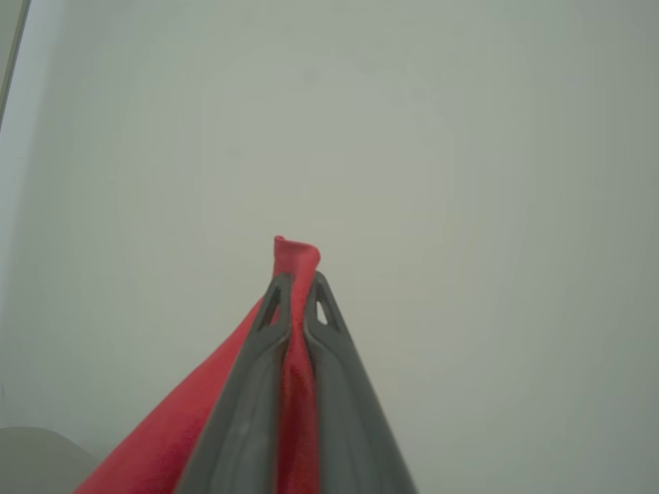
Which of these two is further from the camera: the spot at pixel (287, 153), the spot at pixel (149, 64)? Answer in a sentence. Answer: When the spot at pixel (287, 153) and the spot at pixel (149, 64) are compared by camera distance, the farther is the spot at pixel (149, 64).
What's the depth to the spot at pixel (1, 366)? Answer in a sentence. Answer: The spot at pixel (1, 366) is at a depth of 81.0 cm.
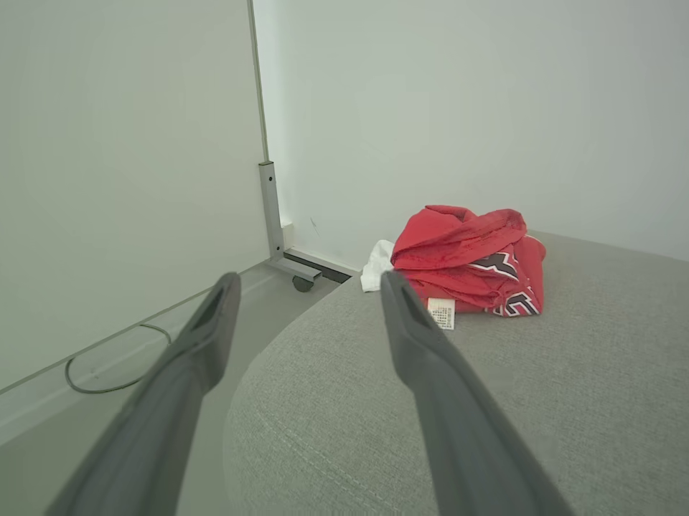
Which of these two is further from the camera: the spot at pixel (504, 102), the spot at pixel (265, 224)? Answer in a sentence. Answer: When the spot at pixel (504, 102) and the spot at pixel (265, 224) are compared by camera distance, the farther is the spot at pixel (265, 224).
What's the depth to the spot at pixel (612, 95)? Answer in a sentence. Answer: The spot at pixel (612, 95) is at a depth of 60.2 cm.
